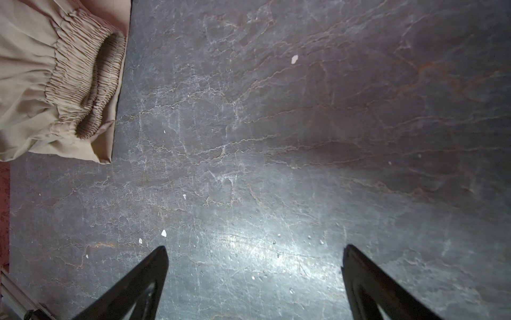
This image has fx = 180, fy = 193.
How far past the fingertips, in the pointing direction, is the cloth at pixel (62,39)?
=> Roughly 21.7 cm ahead of the tips.
Which side of the fingers is the cloth on, and how far over?
=> 24.8 cm left or so.
Relative to the claw's center line in the wrist camera, how far up or down is the cloth?
=> Go 10.9 cm up.
